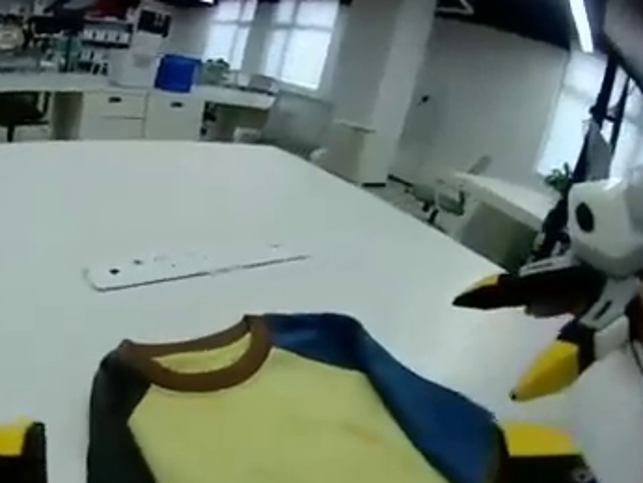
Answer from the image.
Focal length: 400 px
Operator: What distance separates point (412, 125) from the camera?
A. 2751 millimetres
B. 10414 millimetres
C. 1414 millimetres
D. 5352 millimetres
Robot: D
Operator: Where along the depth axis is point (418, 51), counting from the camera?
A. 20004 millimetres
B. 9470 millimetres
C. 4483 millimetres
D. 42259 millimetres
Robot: C
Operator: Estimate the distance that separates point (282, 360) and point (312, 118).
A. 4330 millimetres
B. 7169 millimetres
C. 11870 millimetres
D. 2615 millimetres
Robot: D
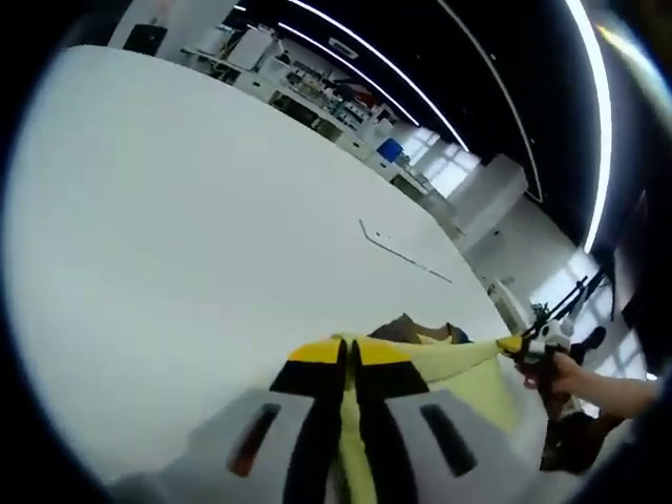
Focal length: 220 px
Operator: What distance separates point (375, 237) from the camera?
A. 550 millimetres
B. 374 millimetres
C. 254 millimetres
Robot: B
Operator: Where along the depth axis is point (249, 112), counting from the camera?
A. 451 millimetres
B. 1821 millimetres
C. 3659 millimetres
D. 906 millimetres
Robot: A
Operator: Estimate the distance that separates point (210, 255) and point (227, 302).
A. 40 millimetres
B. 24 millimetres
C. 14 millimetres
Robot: A
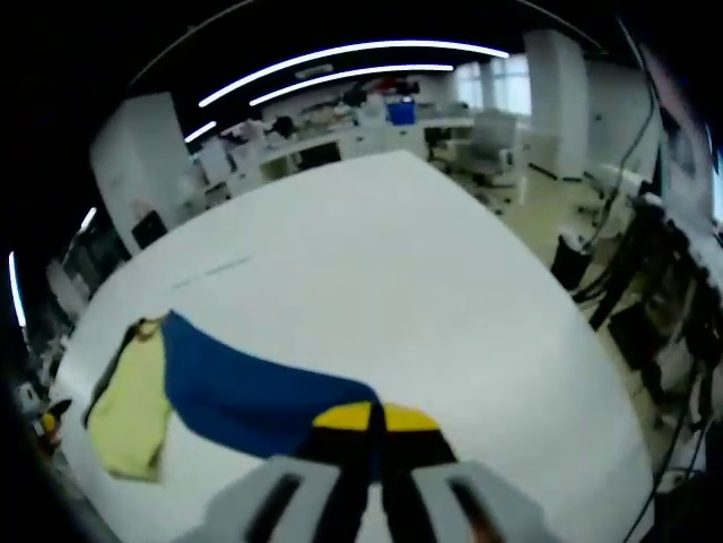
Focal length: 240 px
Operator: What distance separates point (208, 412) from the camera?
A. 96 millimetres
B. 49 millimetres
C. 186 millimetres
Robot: C
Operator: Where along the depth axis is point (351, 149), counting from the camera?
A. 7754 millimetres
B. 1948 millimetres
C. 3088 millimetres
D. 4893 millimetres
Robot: B
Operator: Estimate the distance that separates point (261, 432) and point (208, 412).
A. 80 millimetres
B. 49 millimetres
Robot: A
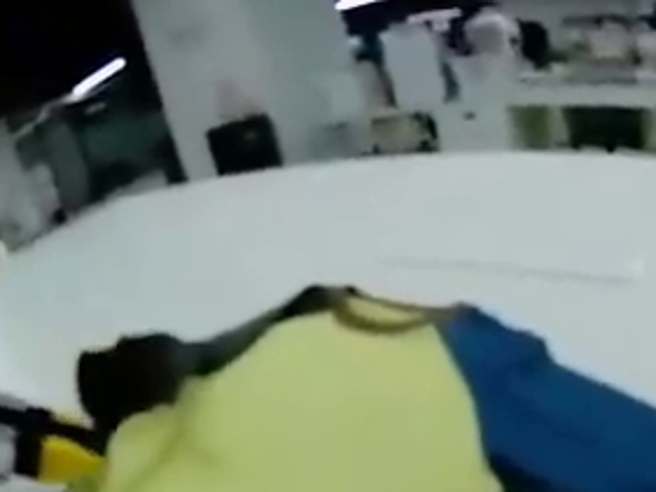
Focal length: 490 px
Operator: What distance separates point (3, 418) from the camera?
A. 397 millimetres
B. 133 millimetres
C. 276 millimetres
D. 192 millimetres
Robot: C
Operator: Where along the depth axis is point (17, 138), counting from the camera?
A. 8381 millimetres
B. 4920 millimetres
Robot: B
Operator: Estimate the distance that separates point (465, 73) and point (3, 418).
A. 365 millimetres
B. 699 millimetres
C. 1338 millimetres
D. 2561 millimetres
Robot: D
